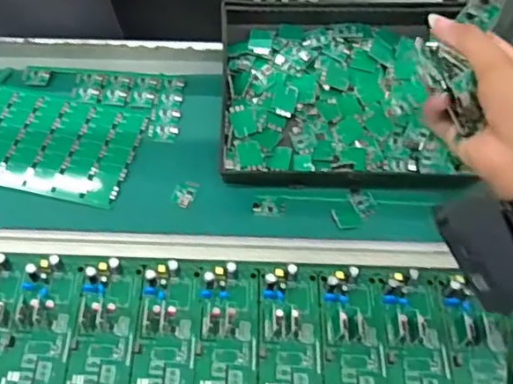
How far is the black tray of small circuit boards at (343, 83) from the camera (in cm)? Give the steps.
Edge pixels: (223, 177), (467, 177)
Physical size ≈ 22.2 cm
Size in the image = 467 - 223 = 244 px
Focal length ≈ 560 px
Depth = focal length · physical size / size in the image = 560 · 22.2 / 244 = 51.0 cm
